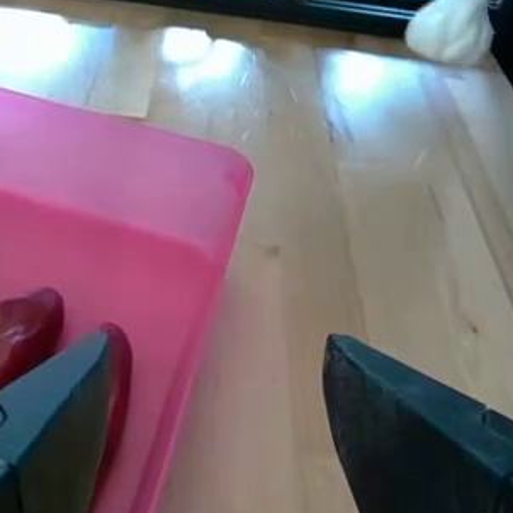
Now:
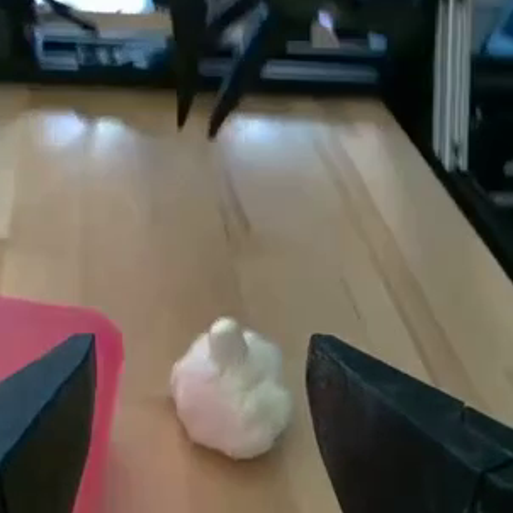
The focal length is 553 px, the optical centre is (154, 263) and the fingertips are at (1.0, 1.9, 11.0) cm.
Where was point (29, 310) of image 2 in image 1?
[176, 143]
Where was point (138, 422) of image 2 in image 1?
[249, 259]
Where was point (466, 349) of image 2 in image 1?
out of view
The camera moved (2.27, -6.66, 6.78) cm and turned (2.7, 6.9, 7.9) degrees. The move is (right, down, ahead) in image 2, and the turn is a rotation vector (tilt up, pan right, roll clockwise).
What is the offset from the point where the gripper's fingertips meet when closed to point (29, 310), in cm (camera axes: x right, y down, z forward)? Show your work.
Same point in image 1: (176, 143)
Lens distortion: small
With the camera's turn undone = (176, 143) rotated by (-2.7, -6.9, -7.9) degrees = (95, 172)
Parallax in y = 172 - 310 = -138 px
Pixels from centre = 172 - 263 = -91 px
Depth = (focal length · move down - pixels from centre · move ahead) / parallax = (553 · (-6.66) - (-91) · 6.78) / (-138) = (-3682.98 - (-616.98)) / (-138) = -3066 / (-138) = 22.2 cm
Right of the camera = (x - centre x) · depth / focal length = (29 - 154) · 22.2 / 553 = -5.0 cm
Down from the camera = (y - centre y) · depth / focal length = (310 - 263) · 22.2 / 553 = 1.9 cm
Offset = (right, down, depth) - fingertips = (-5.0, 1.9, 22.2) - (1.0, 1.9, 11.0) = (-6.0, 0.0, 11.2) cm
Between the fingers? no
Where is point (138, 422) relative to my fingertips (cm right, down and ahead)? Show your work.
Same point in image 1: (249, 259)
Lens distortion: small
With the camera's turn undone = (249, 259) rotated by (-2.7, -6.9, -7.9) degrees = (182, 277)
Parallax in y = 277 - 422 = -145 px
Pixels from centre = 277 - 263 = 14 px
Depth = (focal length · move down - pixels from centre · move ahead) / parallax = (553 · (-6.66) - 14 · 6.78) / (-145) = (-3682.98 - 94.92) / (-145) = -3777.9 / (-145) = 26.1 cm
Right of the camera = (x - centre x) · depth / focal length = (138 - 154) · 26.1 / 553 = -0.8 cm
Down from the camera = (y - centre y) · depth / focal length = (422 - 263) · 26.1 / 553 = 7.5 cm
Offset = (right, down, depth) - fingertips = (-0.8, 7.5, 26.1) - (1.0, 1.9, 11.0) = (-1.8, 5.6, 15.1) cm
Between the fingers? no
